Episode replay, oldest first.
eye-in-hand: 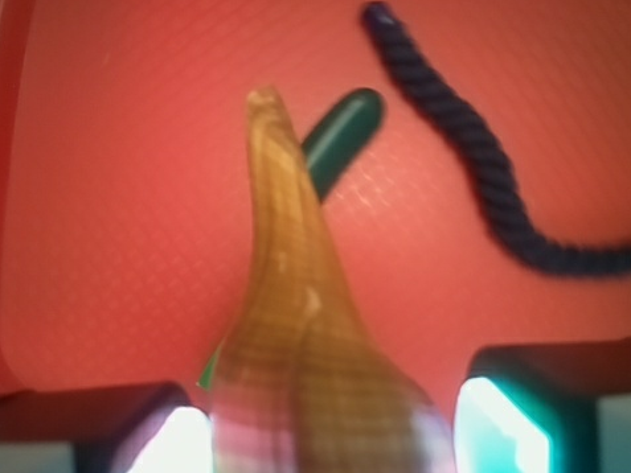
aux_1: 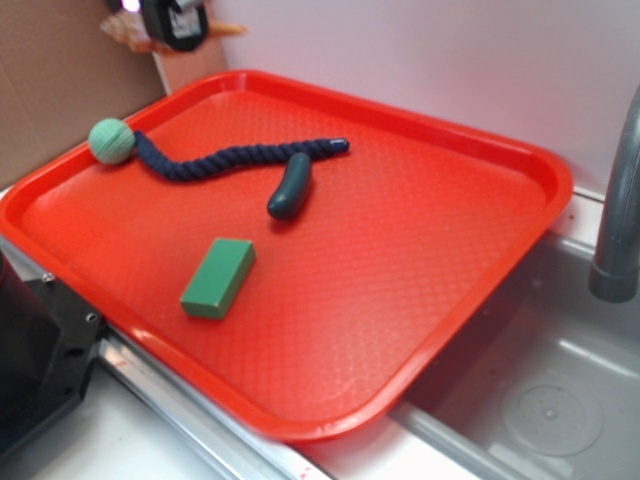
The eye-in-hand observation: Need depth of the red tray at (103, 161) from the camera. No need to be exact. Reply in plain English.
Around 21 centimetres.

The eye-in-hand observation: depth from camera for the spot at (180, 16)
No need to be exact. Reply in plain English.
Roughly 21 centimetres.

